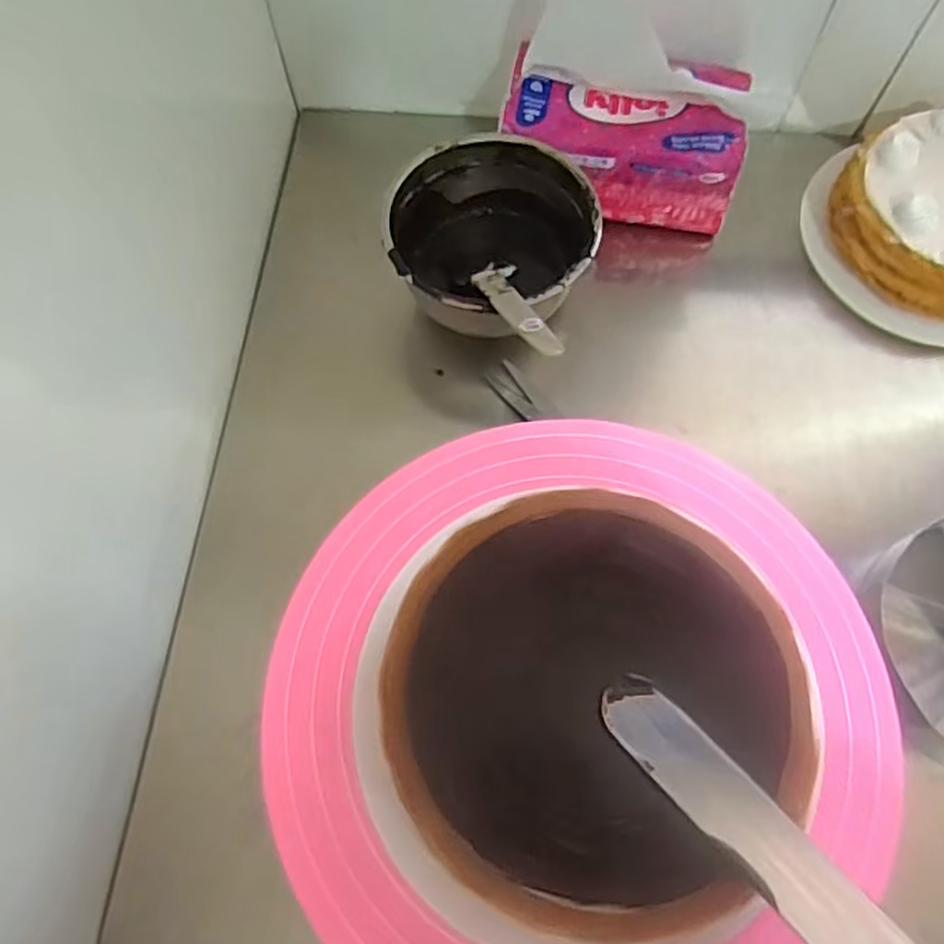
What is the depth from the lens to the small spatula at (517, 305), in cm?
46.9
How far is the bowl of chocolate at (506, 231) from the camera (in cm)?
56.4
